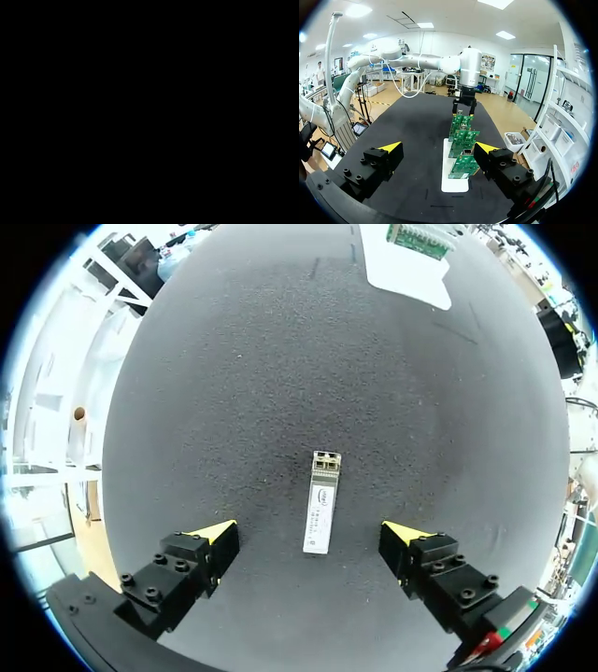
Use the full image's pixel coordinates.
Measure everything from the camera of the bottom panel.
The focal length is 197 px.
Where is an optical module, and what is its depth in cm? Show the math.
Location: (319, 502)
Opposite edges: (308, 501), (334, 504)
Size in pixels = sqrt((334 - 308)^2 + (504 - 501)^2) = 26 px
Real size: about 1.4 cm
Depth = focal length * real size / size in pixels = 197 * 1.4 / 26 = 10.6 cm
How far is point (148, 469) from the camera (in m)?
0.112
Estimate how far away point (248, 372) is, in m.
0.111
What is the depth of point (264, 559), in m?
0.108
